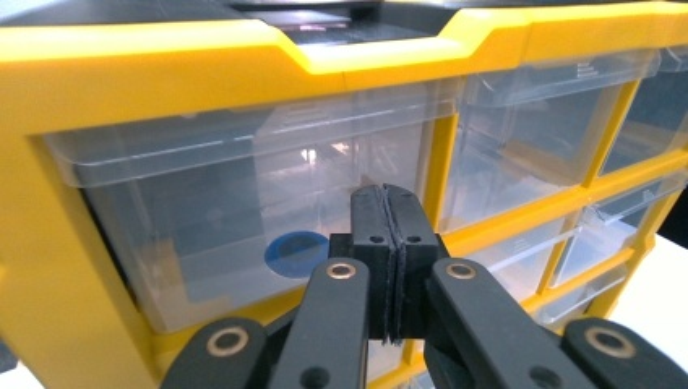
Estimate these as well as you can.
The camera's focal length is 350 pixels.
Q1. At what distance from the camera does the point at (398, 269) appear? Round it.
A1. 8 centimetres

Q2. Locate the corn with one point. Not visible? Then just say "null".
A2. null

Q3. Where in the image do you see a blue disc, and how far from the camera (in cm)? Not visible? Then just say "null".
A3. (294, 253), 12 centimetres

